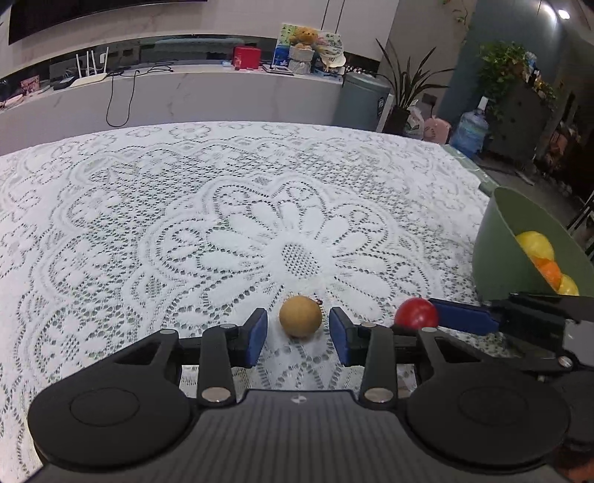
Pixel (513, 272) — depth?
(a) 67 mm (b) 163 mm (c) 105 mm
(b)
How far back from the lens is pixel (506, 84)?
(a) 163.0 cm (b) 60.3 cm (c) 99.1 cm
(a)
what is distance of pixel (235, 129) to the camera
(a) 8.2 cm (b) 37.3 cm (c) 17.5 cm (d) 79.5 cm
(b)
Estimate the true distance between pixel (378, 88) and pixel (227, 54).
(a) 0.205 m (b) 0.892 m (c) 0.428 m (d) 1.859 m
(b)
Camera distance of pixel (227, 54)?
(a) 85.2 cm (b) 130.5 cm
(b)
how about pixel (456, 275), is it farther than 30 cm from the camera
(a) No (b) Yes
(a)
